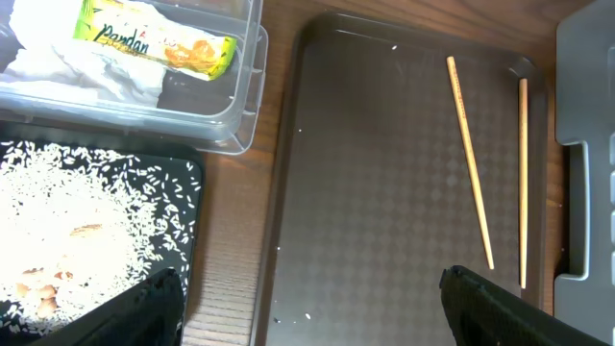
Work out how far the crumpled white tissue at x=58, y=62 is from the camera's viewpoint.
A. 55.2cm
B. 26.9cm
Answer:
B
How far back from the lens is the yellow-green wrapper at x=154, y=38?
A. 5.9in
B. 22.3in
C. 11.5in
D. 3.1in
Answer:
C
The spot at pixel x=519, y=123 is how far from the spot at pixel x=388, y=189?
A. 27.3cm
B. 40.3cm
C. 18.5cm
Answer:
C
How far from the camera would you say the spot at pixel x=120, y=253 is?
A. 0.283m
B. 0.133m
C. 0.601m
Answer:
A
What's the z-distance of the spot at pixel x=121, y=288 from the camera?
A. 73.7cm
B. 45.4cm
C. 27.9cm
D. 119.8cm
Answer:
C
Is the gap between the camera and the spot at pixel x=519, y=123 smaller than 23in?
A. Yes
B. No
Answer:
A
